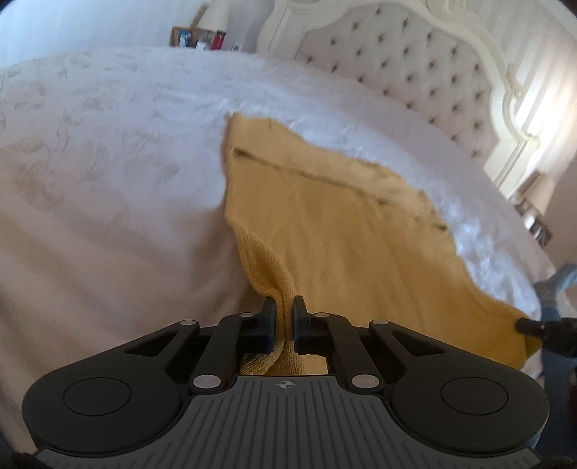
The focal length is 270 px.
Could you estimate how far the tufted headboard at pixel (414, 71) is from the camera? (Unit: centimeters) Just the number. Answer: 109.6
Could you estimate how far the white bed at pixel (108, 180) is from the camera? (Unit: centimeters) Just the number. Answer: 19.3
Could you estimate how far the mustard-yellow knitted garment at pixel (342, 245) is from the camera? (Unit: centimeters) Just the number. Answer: 27.0
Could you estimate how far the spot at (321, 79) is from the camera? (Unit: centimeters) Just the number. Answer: 105.8
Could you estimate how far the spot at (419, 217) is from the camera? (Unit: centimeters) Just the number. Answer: 41.5
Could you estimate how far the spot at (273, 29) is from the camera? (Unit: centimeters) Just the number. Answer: 118.9
